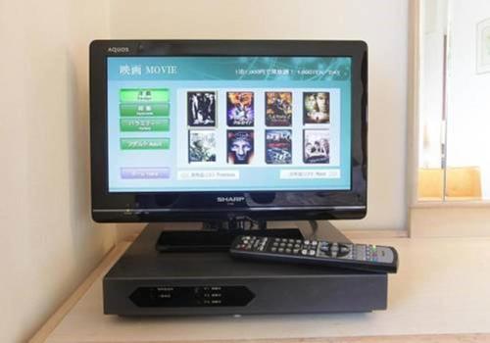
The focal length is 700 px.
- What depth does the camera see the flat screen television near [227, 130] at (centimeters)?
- Looks like 98.7cm.
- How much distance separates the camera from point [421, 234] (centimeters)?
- Around 118.0cm.
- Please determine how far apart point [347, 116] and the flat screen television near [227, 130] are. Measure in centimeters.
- About 17.2cm.
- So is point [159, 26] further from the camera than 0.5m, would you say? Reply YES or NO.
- YES
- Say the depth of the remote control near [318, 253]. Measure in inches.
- Looks like 34.5in.
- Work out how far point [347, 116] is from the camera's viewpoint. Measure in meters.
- About 0.993m from the camera.
